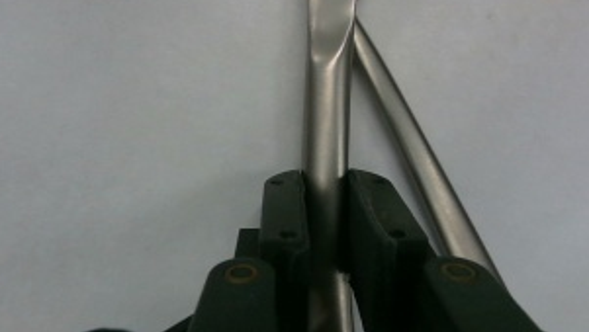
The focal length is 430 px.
**Question:** Tell me how far into the scene the point at [49, 297] sits, measured from the camera.
**Answer:** 10.1 cm

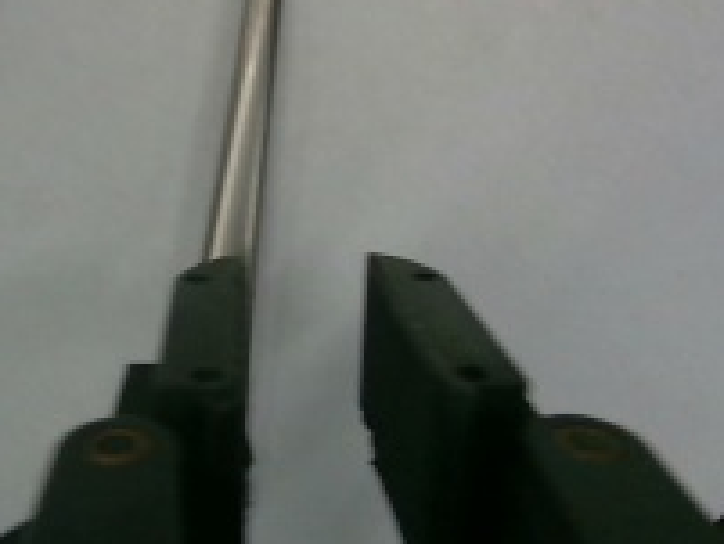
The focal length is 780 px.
**Question:** Tell me how far into the scene the point at [318, 362] sits, measured from the camera.
**Answer:** 13.3 cm

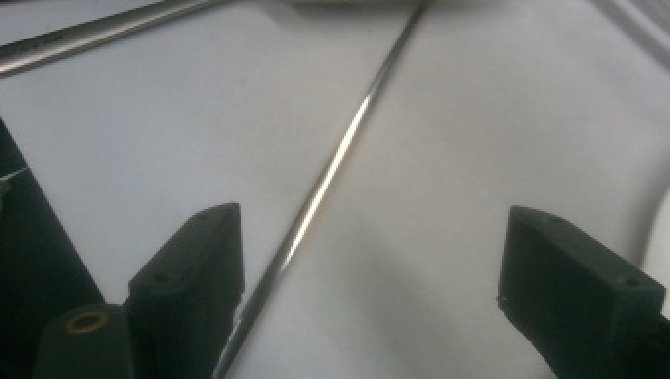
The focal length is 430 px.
**Question:** Tell me how far into the scene the point at [528, 194] sits, measured from the camera.
**Answer:** 16.0 cm

